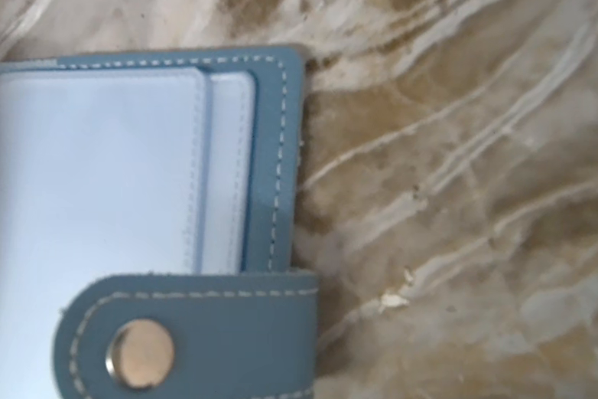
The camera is one hundred two millimetres above the table.
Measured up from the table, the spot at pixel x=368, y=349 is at zero millimetres.
